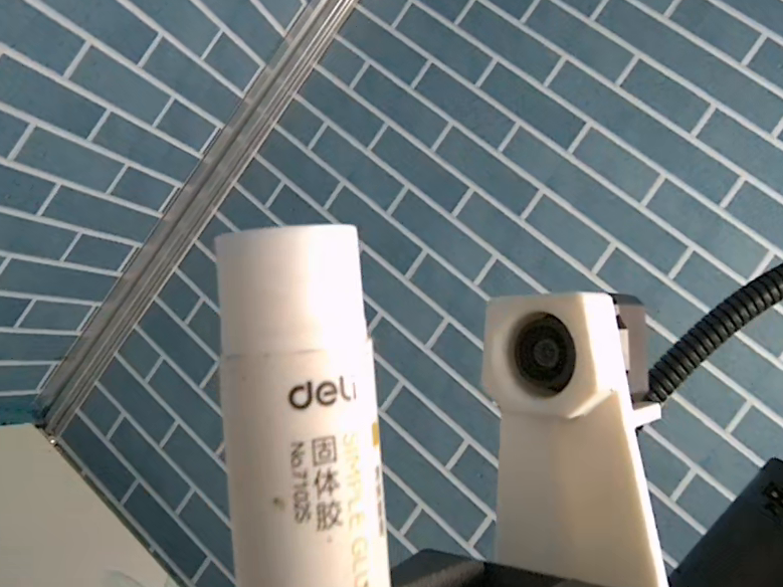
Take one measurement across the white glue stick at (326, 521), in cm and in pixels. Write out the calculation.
Physical size ≈ 2.4 cm
Edge pixels: (232, 529), (384, 517)
Size in the image = sqrt((384 - 232)^2 + (529 - 517)^2) = 152 px
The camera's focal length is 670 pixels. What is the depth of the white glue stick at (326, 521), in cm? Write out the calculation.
Depth = focal length * physical size / size in the image = 670 * 2.4 / 152 = 10.6 cm
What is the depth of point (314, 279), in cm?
10.6
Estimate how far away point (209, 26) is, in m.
0.676
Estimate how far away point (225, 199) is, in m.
0.809
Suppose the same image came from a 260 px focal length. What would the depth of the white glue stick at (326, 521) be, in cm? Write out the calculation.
Depth = focal length * physical size / size in the image = 260 * 2.4 / 152 = 4.1 cm
